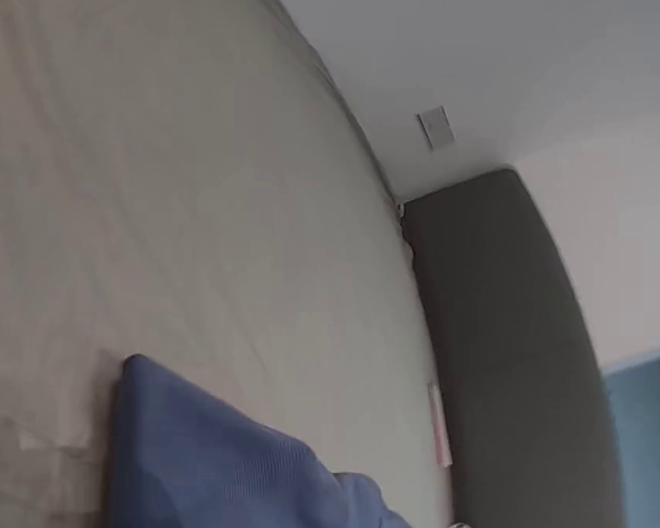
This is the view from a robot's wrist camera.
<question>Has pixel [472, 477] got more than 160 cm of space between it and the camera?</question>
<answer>No.</answer>
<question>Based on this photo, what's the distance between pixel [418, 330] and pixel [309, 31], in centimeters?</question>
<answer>I get 88.5 cm.</answer>
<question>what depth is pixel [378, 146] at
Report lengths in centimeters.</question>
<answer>Its depth is about 158.3 cm.</answer>
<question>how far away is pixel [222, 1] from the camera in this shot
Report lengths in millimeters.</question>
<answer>549 mm.</answer>
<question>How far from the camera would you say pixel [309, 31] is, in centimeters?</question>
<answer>I'd estimate 121.3 cm.</answer>
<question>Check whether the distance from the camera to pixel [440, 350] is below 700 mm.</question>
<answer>No.</answer>
